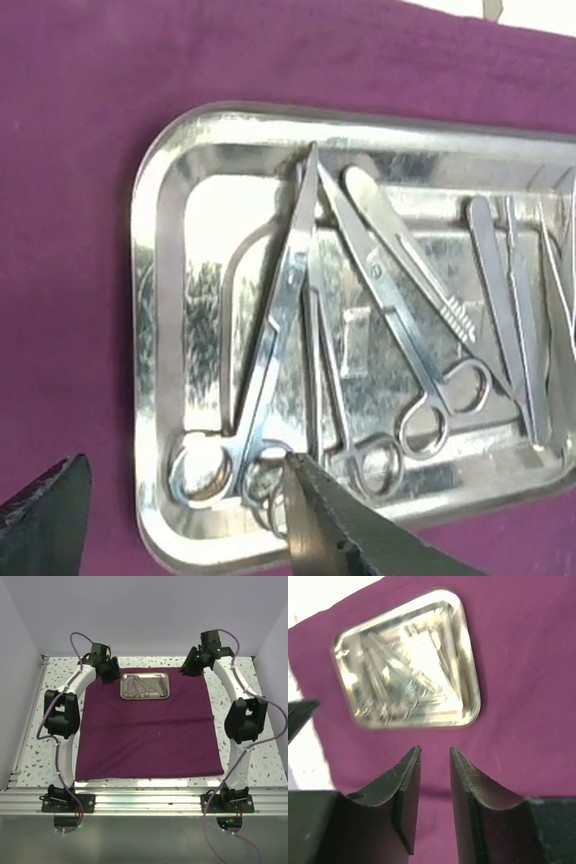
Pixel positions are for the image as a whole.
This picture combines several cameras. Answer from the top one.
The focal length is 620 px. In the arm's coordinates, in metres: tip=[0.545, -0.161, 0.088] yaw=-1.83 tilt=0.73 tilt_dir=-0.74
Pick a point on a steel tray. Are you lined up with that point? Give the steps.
Steel tray: pixel (152, 316)
Going straight down, the gripper lands at: (118, 393)
Error right in the picture ≈ 0.011 m
Error up in the picture ≈ 0.026 m
Picture right, in the arm's axes = (cos(yaw), sin(yaw)) = (cos(-1.83), sin(-1.83)) = (-0.256, -0.967)
Picture up, in the arm's axes = (-sin(yaw), cos(yaw)) = (0.967, -0.256)
Move = error right * picture right + error up * picture up = 0.011 * (-0.256, -0.967) + 0.026 * (0.967, -0.256) = (0.022, -0.017) m
New position = tip + move = (0.545, -0.161) + (0.022, -0.017) = (0.567, -0.178) m
Distance to move = sqrt(0.022^2 + (-0.017)^2) = 0.028 m
Lined up (within 0.02 m)? 0.028 >= 0.02, so no
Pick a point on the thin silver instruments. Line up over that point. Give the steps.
Thin silver instruments: pixel (401, 330)
Going straight down, the gripper lands at: (118, 393)
Error right in the picture ≈ 0.115 m
Error up in the picture ≈ 0.015 m
Picture right, in the arm's axes = (cos(yaw), sin(yaw)) = (cos(-1.83), sin(-1.83)) = (-0.256, -0.967)
Picture up, in the arm's axes = (-sin(yaw), cos(yaw)) = (0.967, -0.256)
Move = error right * picture right + error up * picture up = 0.115 * (-0.256, -0.967) + 0.015 * (0.967, -0.256) = (-0.015, -0.115) m
New position = tip + move = (0.545, -0.161) + (-0.015, -0.115) = (0.530, -0.276) m
Distance to move = sqrt((-0.015)^2 + (-0.115)^2) = 0.116 m
Already lined up (within 0.02 m)? 0.116 >= 0.02, so no
